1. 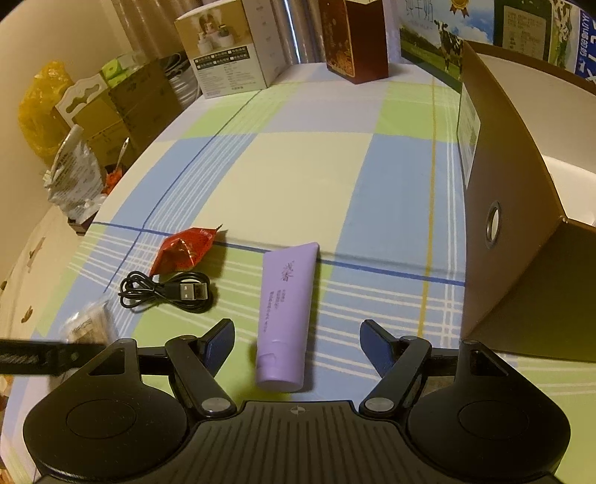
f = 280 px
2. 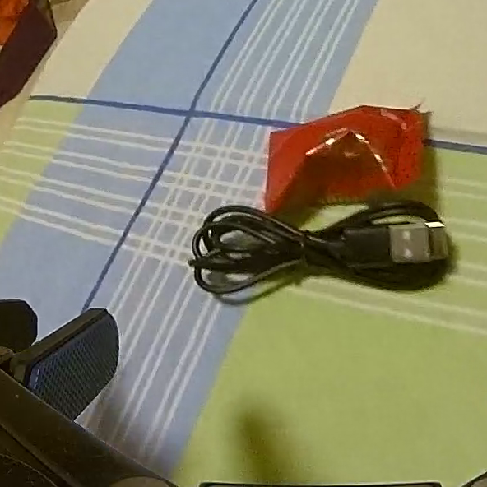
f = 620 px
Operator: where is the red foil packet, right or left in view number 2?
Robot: right
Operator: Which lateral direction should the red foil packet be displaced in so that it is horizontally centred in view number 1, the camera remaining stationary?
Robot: right
